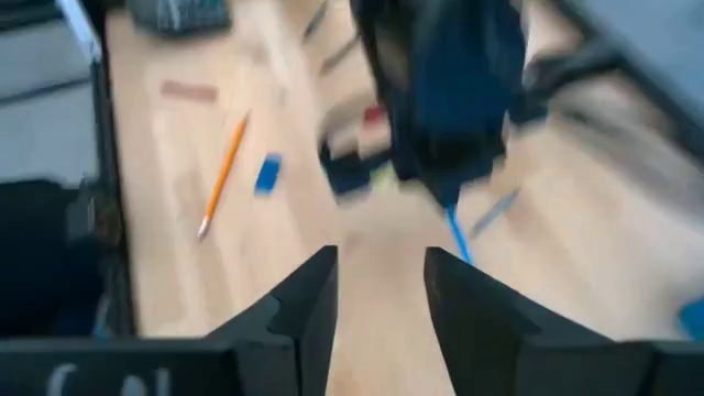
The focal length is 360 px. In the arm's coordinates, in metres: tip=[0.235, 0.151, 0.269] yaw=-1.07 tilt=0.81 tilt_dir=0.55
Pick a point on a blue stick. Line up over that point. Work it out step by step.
Blue stick: at (455, 234)
Going straight down, the gripper lands at: (376, 335)
Gap right in the picture ≈ 0.097 m
Gap up in the picture ≈ 0.110 m
Picture right, in the arm's axes = (cos(yaw), sin(yaw)) = (cos(-1.07), sin(-1.07)) = (0.480, -0.877)
Picture up, in the arm's axes = (-sin(yaw), cos(yaw)) = (0.877, 0.480)
Move = gap right × picture right + gap up × picture up = 0.097 × (0.480, -0.877) + 0.110 × (0.877, 0.480) = (0.143, -0.032) m
New position = tip + move = (0.235, 0.151) + (0.143, -0.032) = (0.378, 0.119) m
Length of the move = √(0.143² + (-0.032)²) = 0.147 m
Lined up already (within 0.02 m)? 0.147 ≥ 0.02, so no
